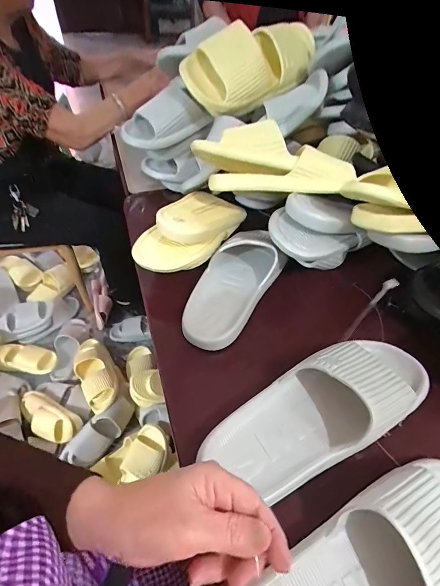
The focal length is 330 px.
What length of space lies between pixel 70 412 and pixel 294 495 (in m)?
0.939

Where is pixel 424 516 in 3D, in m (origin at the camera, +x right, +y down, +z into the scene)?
(0.171, 0.187, 0.277)

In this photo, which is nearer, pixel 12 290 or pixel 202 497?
pixel 202 497

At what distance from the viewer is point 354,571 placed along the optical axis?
0.285m

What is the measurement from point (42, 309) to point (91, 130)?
0.723 m

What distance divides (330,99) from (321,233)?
1.012ft

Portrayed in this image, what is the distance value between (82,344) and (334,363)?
109.1cm

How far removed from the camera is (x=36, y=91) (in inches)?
31.19

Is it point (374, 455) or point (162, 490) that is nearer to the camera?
point (162, 490)

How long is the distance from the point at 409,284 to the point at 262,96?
16.16 inches

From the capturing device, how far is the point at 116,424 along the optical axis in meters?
1.041

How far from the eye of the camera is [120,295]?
4.443 ft

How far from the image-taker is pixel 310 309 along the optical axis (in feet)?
1.727

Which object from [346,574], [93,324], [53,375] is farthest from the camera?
[93,324]

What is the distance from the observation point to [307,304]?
0.529 metres

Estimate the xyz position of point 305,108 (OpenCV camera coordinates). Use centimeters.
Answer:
(15.0, -32.5, 58.1)

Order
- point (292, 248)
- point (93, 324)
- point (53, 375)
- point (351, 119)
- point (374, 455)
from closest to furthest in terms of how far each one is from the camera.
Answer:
point (374, 455), point (292, 248), point (351, 119), point (53, 375), point (93, 324)

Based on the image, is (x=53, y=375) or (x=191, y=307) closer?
(x=191, y=307)

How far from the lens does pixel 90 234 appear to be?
1.174 metres

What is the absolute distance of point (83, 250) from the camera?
1.452 meters

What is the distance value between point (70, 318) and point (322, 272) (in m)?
1.161

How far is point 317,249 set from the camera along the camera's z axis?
1.541ft

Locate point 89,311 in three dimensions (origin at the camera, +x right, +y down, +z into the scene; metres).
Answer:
(-0.552, 0.077, 1.394)
